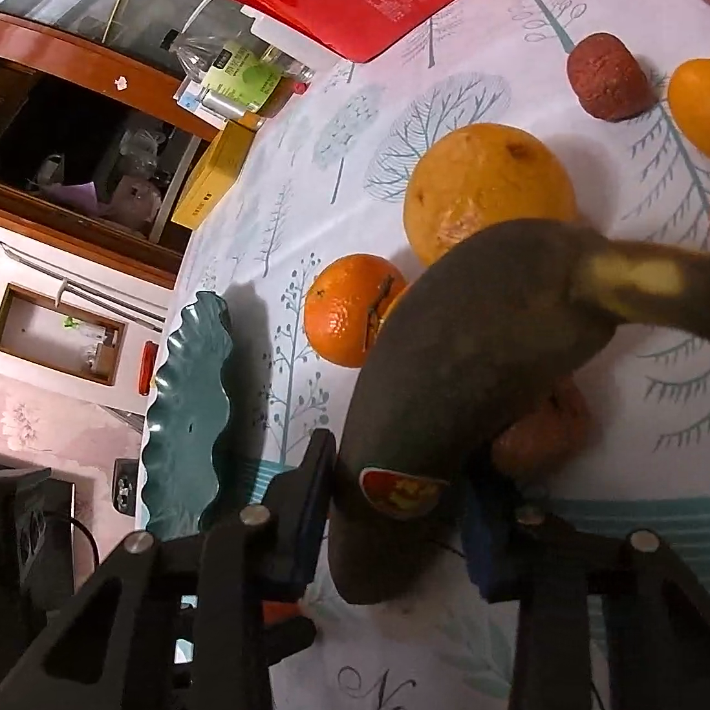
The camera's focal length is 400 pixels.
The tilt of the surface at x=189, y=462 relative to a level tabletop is 2°.
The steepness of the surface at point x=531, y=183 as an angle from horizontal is 59°.
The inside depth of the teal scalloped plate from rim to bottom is 1.9 cm.
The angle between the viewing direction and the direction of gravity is 53°.
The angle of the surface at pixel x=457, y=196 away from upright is 73°.
